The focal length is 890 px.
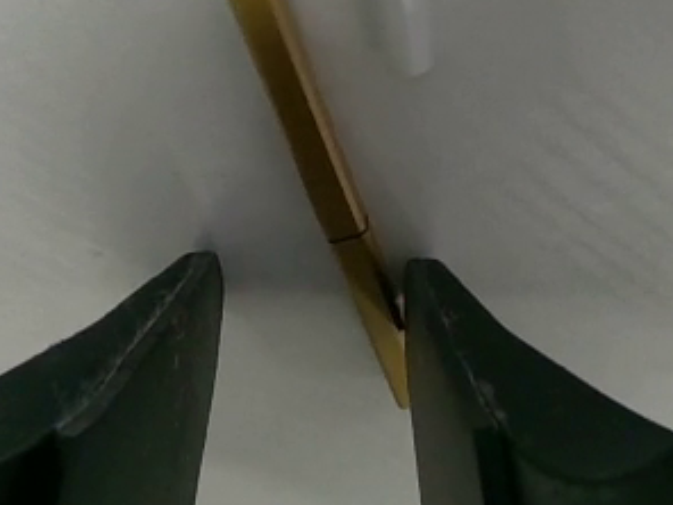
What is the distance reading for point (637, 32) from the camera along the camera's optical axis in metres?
0.120

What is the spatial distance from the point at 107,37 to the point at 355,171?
0.041 metres

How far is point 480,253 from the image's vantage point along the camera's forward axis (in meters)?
0.145

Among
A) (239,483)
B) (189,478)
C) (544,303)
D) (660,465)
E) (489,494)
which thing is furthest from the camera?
(239,483)

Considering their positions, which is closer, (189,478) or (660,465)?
(660,465)

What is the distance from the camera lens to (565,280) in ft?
0.486

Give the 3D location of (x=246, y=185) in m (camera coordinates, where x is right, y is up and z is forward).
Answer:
(-0.014, 0.011, 0.138)

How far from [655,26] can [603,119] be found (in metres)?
0.016

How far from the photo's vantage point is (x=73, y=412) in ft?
0.274

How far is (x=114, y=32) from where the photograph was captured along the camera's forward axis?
0.399 ft

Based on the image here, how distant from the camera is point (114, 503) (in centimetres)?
8.8

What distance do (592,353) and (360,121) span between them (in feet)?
0.205

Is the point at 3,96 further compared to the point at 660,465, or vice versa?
the point at 3,96

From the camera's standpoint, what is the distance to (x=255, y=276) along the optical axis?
149mm

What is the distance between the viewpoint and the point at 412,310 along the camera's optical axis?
0.130 meters

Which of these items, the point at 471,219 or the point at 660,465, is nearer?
the point at 660,465

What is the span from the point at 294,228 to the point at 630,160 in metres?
0.053

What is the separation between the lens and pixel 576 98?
0.127 metres

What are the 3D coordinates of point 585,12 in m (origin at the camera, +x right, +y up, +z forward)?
(0.034, 0.033, 0.118)

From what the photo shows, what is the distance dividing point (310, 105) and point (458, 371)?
0.161 ft

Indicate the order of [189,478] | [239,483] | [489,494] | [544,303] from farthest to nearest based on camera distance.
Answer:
1. [239,483]
2. [544,303]
3. [189,478]
4. [489,494]

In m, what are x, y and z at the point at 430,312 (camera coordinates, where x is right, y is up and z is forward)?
(0.012, -0.008, 0.116)

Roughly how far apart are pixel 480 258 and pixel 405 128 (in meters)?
0.028
